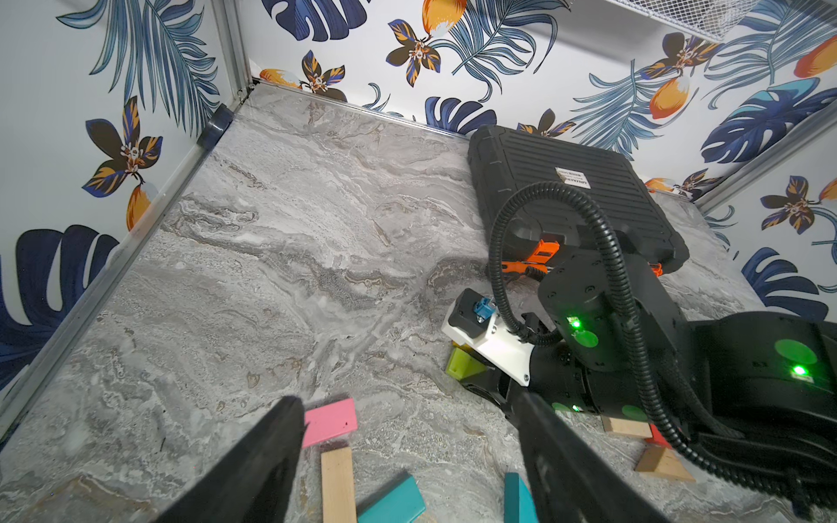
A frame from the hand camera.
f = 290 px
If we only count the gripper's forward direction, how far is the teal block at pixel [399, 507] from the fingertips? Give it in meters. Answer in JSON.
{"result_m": 0.08}
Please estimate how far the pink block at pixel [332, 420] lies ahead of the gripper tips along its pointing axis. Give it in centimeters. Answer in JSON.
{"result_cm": 13}
